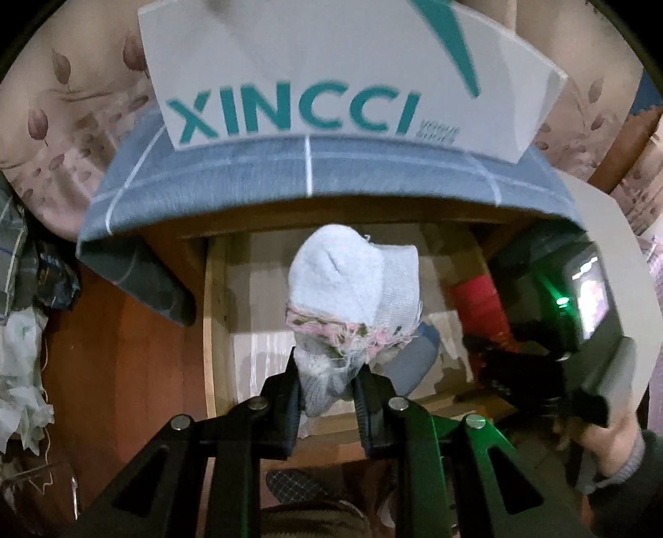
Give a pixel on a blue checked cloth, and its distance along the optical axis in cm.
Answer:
(314, 176), 12.5 cm

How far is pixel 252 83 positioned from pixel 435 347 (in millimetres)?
303

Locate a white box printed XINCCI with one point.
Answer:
(331,68)

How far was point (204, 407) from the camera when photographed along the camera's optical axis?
466 millimetres

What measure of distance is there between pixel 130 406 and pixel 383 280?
706mm

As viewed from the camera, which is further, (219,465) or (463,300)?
(463,300)

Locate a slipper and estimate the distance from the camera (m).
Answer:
(306,485), 0.357 m

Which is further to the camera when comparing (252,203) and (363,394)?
(252,203)

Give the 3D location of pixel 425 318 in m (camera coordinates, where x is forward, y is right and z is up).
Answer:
(0.337, 0.132, -0.068)

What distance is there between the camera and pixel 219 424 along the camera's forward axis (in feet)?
0.221

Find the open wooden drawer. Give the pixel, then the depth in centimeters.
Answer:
[217,331], 25.6 centimeters

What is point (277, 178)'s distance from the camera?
0.405 feet

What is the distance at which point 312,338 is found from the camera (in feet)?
0.322

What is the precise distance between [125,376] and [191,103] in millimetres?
678

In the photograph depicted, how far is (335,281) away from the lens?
96 millimetres

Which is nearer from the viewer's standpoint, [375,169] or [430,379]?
[375,169]

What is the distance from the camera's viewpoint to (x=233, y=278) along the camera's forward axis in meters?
0.335

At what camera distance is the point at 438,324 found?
1.098ft

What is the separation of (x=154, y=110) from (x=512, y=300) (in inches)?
22.80

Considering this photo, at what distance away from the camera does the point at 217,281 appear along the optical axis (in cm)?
28.2

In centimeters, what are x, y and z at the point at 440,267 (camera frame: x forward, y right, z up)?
(37.8, 17.2, 0.4)
